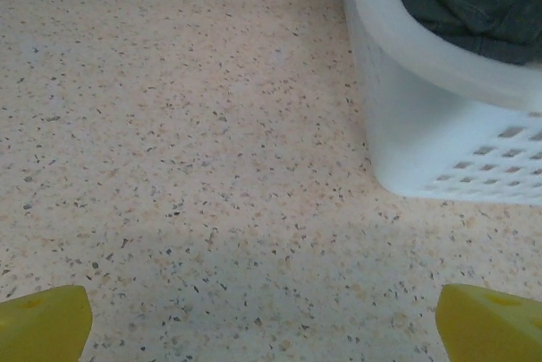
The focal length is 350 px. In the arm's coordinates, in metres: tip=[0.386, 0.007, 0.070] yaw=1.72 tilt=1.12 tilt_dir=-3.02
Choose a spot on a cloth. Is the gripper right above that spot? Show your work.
Cloth: pixel (479, 1)
Going straight down, the gripper lands at: (252, 350)
Error right in the picture ≈ 0.146 m
Error up in the picture ≈ 0.199 m
Picture right, in the arm's axes = (cos(yaw), sin(yaw)) = (cos(1.72), sin(1.72)) = (-0.149, 0.989)
Picture up, in the arm's axes = (-sin(yaw), cos(yaw)) = (-0.989, -0.149)
Move = error right × picture right + error up × picture up = 0.146 × (-0.149, 0.989) + 0.199 × (-0.989, -0.149) = (-0.219, 0.115) m
New position = tip + move = (0.386, 0.007) + (-0.219, 0.115) = (0.167, 0.122) m
Length of the move = √((-0.219)² + 0.115²) = 0.247 m
Lined up (within 0.02 m)? 0.247 ≥ 0.02, so no
